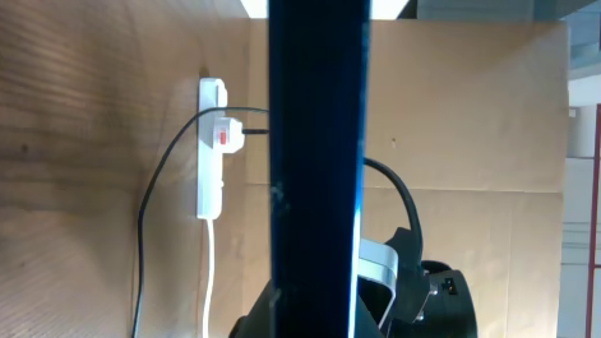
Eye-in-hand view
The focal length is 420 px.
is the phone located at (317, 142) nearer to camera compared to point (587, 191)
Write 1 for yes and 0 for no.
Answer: 1
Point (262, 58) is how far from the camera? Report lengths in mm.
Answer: 1031 mm
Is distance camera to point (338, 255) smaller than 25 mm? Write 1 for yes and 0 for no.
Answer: 0
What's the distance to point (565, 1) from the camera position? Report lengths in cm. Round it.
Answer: 272 cm
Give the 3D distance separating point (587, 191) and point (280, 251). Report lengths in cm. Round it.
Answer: 351 cm
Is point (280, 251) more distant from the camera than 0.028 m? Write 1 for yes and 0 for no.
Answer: 1
